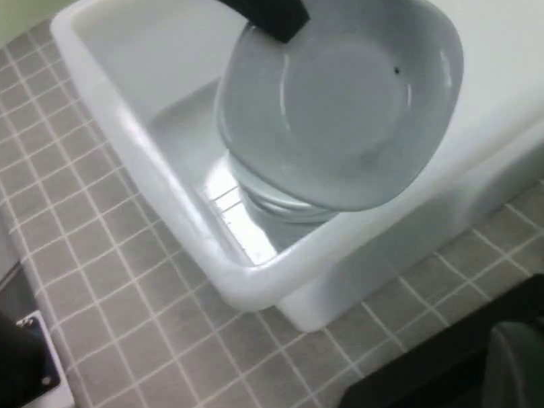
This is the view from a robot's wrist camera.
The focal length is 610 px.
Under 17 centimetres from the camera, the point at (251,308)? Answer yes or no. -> No.
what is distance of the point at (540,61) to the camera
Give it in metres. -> ~0.516 metres.
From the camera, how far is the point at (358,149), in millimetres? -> ~335 millimetres.
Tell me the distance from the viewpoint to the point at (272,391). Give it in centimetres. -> ~47.2 centimetres.
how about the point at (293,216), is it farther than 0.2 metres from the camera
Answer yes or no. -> Yes.
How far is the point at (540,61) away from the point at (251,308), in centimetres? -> ~33.8 centimetres.
